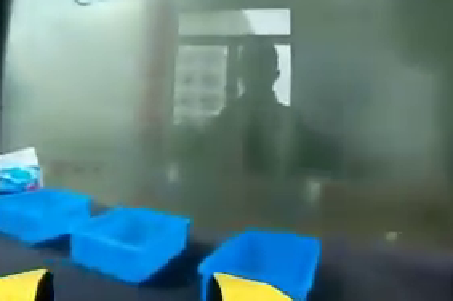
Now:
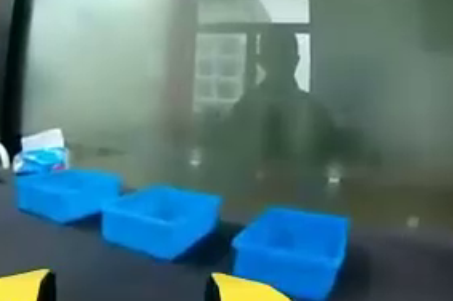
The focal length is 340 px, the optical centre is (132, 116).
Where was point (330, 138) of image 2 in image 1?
[310, 151]
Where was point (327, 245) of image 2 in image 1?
[299, 266]
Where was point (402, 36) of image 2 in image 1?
[383, 47]
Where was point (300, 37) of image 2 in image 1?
[280, 49]
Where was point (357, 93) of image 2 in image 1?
[337, 107]
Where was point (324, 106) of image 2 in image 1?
[304, 118]
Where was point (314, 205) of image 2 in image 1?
[288, 224]
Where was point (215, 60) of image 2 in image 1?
[195, 72]
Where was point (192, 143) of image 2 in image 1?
[172, 157]
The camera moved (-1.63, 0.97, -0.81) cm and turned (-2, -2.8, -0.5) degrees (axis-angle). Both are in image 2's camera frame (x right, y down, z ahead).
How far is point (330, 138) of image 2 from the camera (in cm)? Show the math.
In image 1: (310, 151)
Lens distortion: too large to triangulate
Depth ≈ 54.1 cm
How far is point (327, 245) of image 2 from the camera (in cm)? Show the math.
In image 1: (299, 266)
Lens distortion: too large to triangulate
Depth ≈ 38.4 cm
